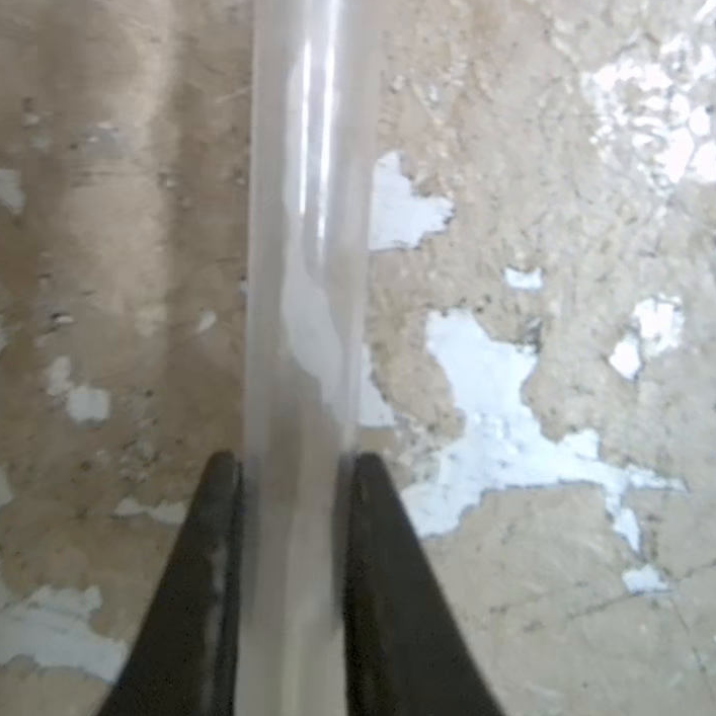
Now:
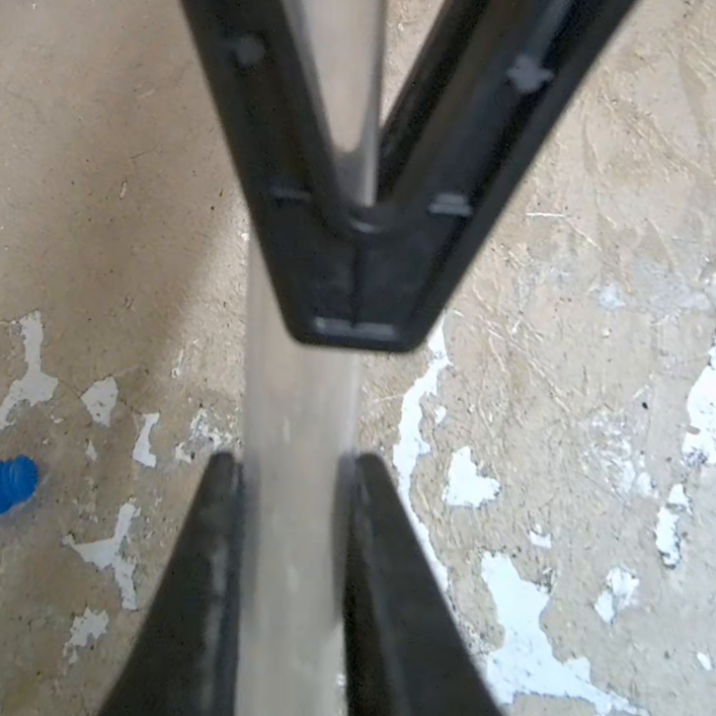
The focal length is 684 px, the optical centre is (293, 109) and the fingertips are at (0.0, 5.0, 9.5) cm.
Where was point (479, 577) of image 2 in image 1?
[423, 350]
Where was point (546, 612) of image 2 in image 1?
[531, 379]
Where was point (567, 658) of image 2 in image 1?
[564, 435]
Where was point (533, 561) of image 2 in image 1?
[511, 312]
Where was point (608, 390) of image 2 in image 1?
[653, 8]
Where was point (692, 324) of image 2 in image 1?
out of view
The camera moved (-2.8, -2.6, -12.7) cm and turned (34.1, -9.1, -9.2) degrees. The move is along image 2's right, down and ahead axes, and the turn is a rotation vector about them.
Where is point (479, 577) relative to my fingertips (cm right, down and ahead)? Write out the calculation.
Match in image 1: (423, 350)
Lens distortion: small
With the camera's turn undone = (423, 350) rotated by (-34.1, 9.1, 9.2) degrees = (547, 1127)
Shift in y = 1127 - 577 = 550 px
Pixels from centre = 1127 - 109 = 1018 px
Depth = (focal length * move down - pixels from centre * move ahead) / shift = (684 * (-2.6) - 1018 * (-12.7)) / 550 = (-1778.4 - (-12928.6)) / 550 = 11150.2 / 550 = 20.3 cm
Right of the camera: about 5.5 cm
Down from the camera: about 13.1 cm
From the fingertips = (right, down, depth) - fingertips = (5.5, 13.1, 20.3) - (0.0, 5.0, 9.5) = (5.5, 8.1, 10.8) cm
Is that point where the fingertips would close? no
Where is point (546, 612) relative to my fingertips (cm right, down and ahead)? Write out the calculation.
Match in image 1: (531, 379)
Lens distortion: small
With the camera's turn undone = (531, 379) rotated by (-34.1, 9.1, 9.2) degrees = (759, 1295)
Shift in y = 1295 - 612 = 683 px
Pixels from centre = 1295 - 109 = 1186 px
Depth = (focal length * move down - pixels from centre * move ahead) / shift = (684 * (-2.6) - 1186 * (-12.7)) / 683 = (-1778.4 - (-15062.2)) / 683 = 13283.8 / 683 = 19.4 cm
Right of the camera: about 7.2 cm
Down from the camera: about 13.4 cm
From the fingertips = (right, down, depth) - fingertips = (7.2, 13.4, 19.4) - (0.0, 5.0, 9.5) = (7.2, 8.4, 9.9) cm
Is that point where the fingertips would close? no
